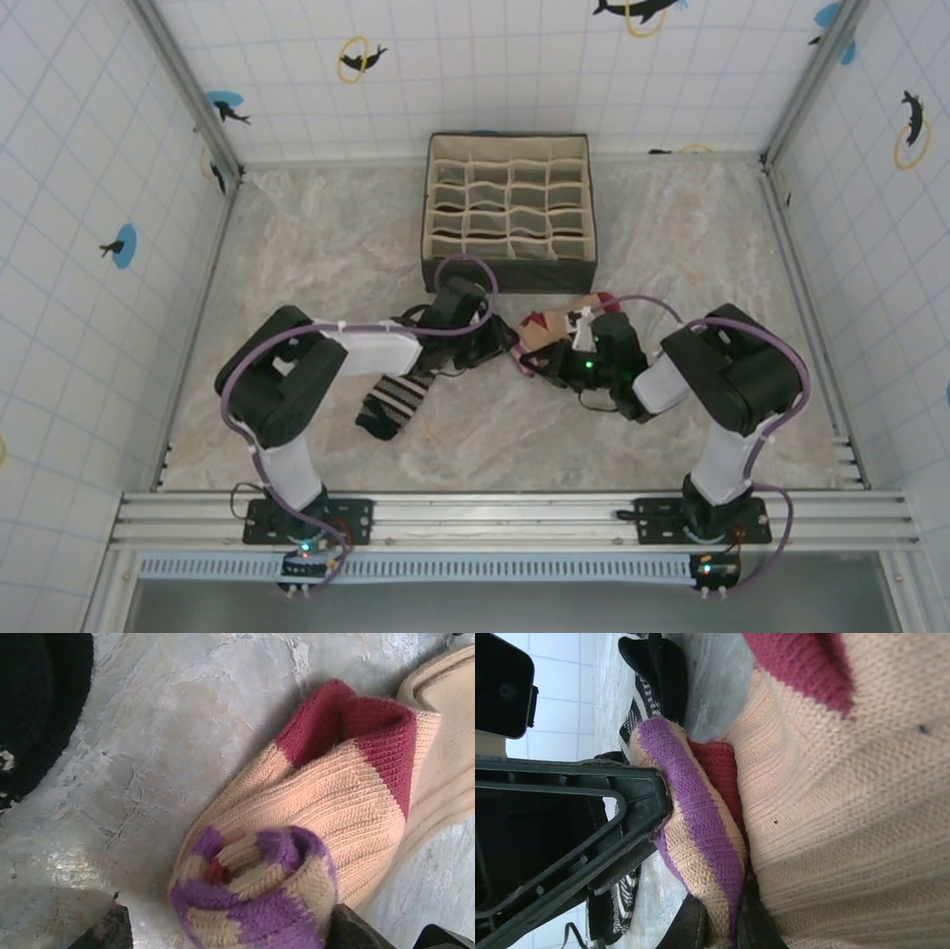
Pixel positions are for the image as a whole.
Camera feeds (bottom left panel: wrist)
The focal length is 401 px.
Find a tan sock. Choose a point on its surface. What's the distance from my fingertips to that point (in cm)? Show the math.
Where the fingertips would meet: at (228, 927), depth ≈ 9.6 cm
Tan sock: at (347, 798), depth ≈ 11.5 cm
Ahead = object depth - fingertip depth = 11.5 - 9.6 = 1.9 cm
Right of the fingertips ≈ 3.4 cm
Down from the fingertips ≈ -3.0 cm
Distance = √(ahead² + right² + down²) = √(1.9² + 3.4² + (-3.0)²) = 4.9 cm
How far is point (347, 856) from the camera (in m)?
0.118
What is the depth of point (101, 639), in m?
0.086
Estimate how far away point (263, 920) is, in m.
0.083
